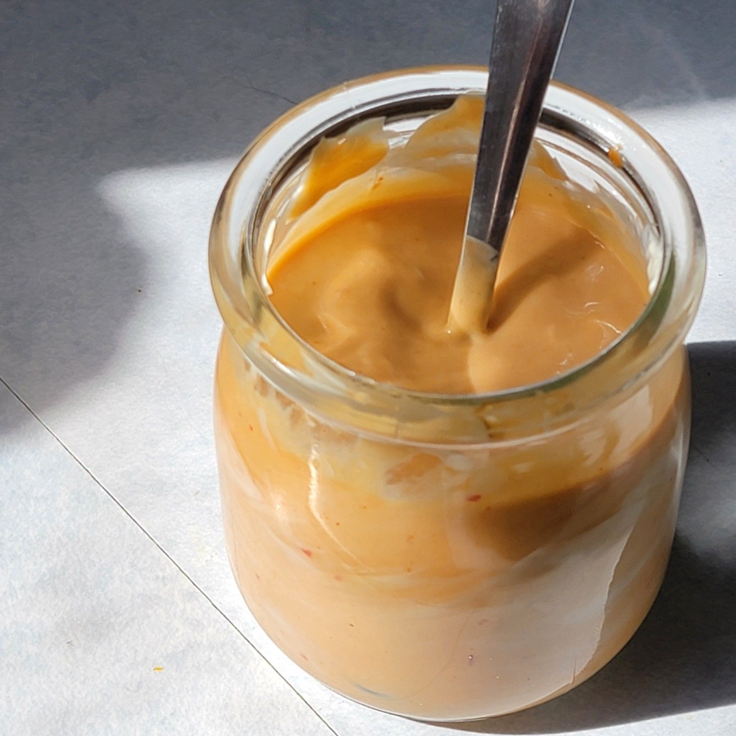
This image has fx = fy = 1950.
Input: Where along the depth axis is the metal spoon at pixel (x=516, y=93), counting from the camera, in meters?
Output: around 0.259 meters
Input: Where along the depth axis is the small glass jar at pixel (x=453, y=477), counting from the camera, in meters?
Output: around 0.266 meters
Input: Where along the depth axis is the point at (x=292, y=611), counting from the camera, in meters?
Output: around 0.299 meters
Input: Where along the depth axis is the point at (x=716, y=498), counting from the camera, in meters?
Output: around 0.346 meters
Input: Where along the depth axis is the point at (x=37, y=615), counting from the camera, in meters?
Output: around 0.337 meters
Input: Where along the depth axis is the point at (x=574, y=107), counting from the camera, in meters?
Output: around 0.296 meters
